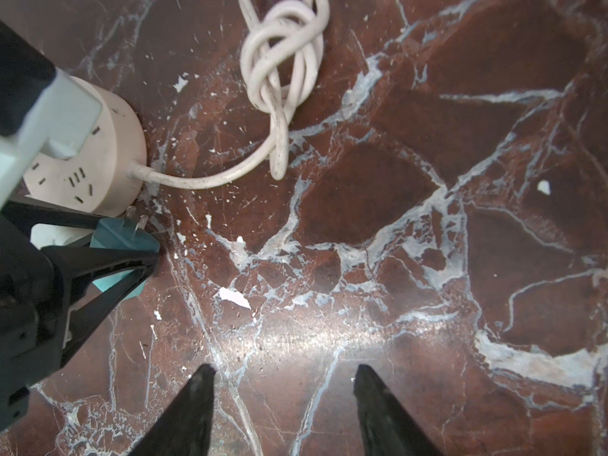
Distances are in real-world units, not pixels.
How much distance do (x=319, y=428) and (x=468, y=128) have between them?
0.690ft

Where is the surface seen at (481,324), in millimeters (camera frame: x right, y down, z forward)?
(106, 54, 165)

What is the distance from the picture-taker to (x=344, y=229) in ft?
0.574

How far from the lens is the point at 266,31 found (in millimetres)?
135

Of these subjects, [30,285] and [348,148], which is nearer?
[30,285]

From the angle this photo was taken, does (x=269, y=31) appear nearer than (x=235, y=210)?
Yes

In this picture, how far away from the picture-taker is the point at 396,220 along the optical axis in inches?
6.65

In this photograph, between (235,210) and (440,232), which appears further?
(235,210)

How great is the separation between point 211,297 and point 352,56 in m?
0.187

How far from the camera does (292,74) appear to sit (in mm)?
158

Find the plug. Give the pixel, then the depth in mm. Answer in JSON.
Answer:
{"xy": [123, 236], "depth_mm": 169}

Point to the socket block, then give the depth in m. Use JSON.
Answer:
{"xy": [92, 170], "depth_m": 0.175}

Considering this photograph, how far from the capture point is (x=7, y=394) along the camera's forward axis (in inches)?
3.78

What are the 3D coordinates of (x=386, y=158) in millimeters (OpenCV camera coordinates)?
(51, -41, 167)

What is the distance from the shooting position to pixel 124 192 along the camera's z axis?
187 millimetres

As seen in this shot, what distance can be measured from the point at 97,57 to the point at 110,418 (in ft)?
0.997

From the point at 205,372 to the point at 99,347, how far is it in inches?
8.48

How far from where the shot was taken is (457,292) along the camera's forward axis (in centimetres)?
16.6

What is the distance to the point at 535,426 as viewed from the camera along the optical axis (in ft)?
0.535
